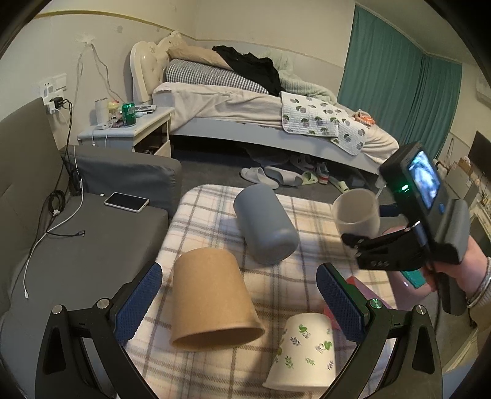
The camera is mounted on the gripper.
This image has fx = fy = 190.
Toward the brown paper cup seen at (212, 295), the plaid cloth seen at (215, 209) must move in the image in this vertical direction: down.
Pushing the brown paper cup seen at (212, 295) to the plaid cloth seen at (215, 209) moves it, in depth from the camera, farther
In this shot, the vertical image direction of the plaid cloth seen at (215, 209) with respect to the leaf-print cup seen at (304, 350) is up.
For the leaf-print cup seen at (304, 350) to get to the plaid cloth seen at (215, 209), it must be dragged across the image to the left.
